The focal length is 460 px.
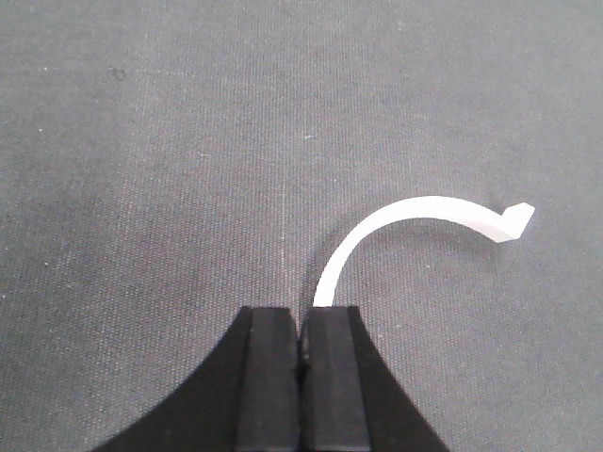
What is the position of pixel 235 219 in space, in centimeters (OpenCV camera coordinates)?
(-3.4, 0.8, 28.6)

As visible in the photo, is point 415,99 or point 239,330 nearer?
point 239,330

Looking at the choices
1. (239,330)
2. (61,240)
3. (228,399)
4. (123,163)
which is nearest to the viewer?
(228,399)

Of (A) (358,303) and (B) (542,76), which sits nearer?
(A) (358,303)

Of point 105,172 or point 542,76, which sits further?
point 542,76

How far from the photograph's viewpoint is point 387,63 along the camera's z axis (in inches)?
13.49

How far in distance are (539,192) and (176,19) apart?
280mm

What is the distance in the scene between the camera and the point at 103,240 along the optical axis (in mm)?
271

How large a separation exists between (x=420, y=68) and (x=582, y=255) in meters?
0.17

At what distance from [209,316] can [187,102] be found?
0.14 m

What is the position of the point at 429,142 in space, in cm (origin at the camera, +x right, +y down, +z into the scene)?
(9.8, -4.5, 32.6)

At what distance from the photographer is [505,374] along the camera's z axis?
0.28 m

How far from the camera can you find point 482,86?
1.149ft

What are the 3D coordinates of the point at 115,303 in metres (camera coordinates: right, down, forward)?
(-0.097, 0.054, 0.261)

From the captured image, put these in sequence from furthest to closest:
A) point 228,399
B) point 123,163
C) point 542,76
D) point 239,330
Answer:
point 542,76 > point 123,163 > point 239,330 > point 228,399

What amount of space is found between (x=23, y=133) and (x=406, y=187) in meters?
0.24

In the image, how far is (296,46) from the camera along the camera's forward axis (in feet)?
1.10

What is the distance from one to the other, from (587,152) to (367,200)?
178 millimetres

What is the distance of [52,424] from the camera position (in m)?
0.24

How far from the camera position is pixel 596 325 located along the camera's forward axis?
0.30 metres

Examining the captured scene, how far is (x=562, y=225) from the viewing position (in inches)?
12.69

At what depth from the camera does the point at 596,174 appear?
34.1 cm

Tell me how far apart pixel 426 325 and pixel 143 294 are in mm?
168
